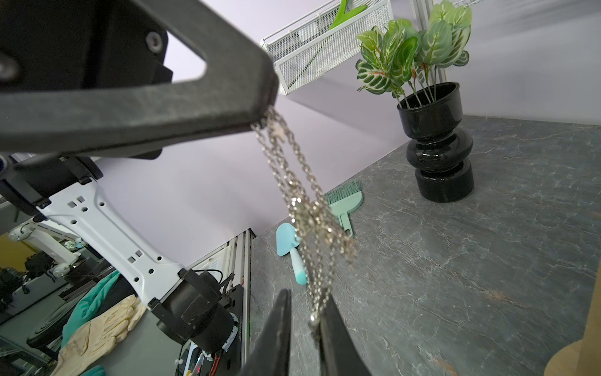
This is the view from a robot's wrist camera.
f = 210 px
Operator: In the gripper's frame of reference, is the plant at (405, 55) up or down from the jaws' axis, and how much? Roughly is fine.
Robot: up 105 millimeters
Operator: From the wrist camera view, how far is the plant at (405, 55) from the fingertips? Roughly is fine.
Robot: ~337 millimeters
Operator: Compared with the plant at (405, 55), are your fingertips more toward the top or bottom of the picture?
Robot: bottom
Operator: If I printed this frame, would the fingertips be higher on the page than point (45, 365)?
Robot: yes
